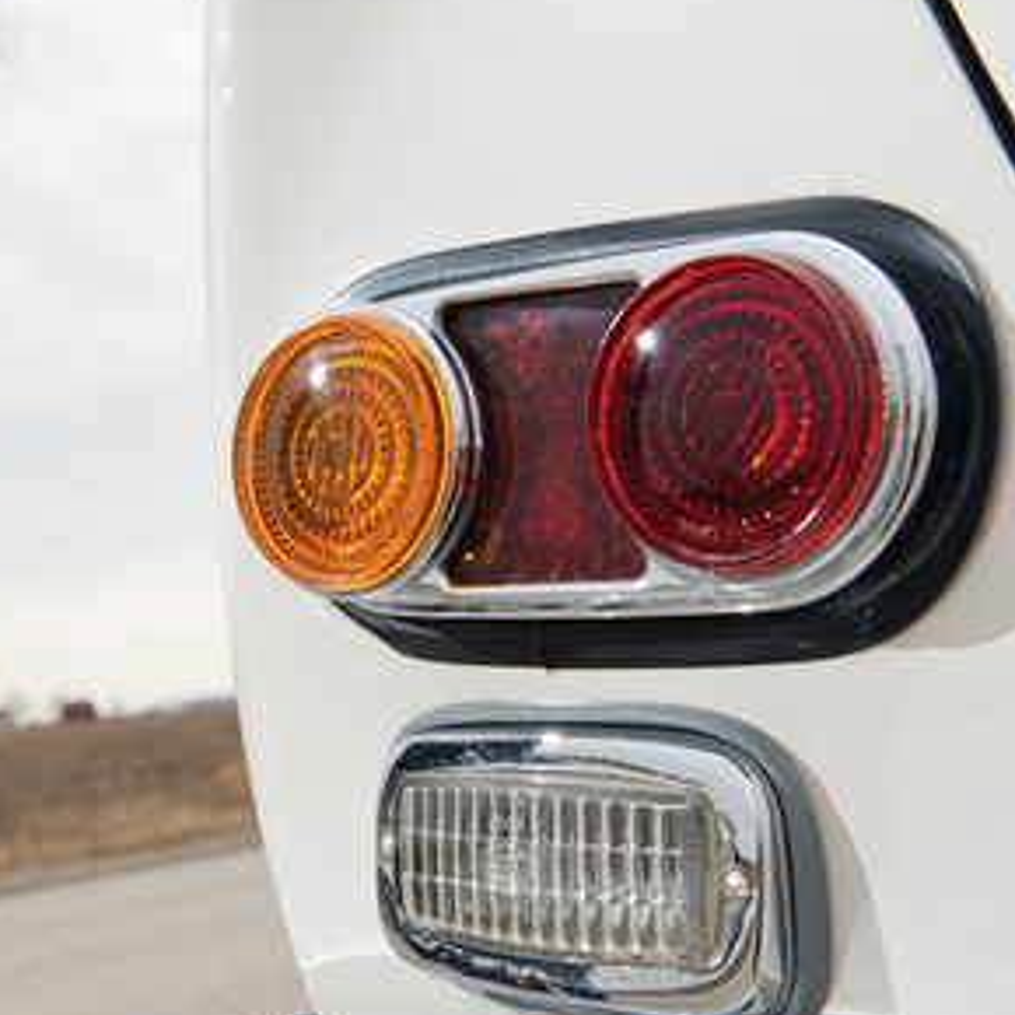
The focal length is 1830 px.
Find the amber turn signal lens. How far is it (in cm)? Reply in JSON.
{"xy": [344, 453], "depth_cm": 48.7}
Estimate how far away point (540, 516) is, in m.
0.469
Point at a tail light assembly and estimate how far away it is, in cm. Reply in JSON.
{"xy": [631, 439], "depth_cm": 44.4}
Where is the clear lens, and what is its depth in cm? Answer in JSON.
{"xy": [565, 869], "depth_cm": 45.3}
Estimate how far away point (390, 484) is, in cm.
47.8
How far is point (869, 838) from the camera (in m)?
0.426
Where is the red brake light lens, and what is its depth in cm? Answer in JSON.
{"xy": [736, 414], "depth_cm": 43.1}
